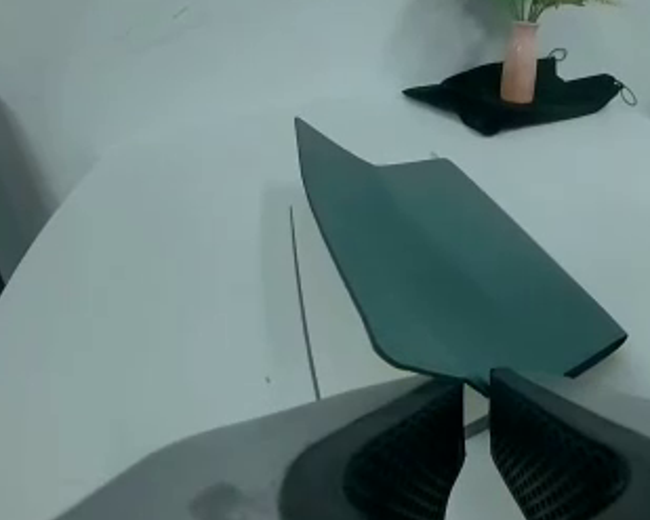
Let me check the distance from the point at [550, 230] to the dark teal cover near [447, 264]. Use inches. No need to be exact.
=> roughly 4 inches
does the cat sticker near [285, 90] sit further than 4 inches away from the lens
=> There isn't a cat sticker in this view.
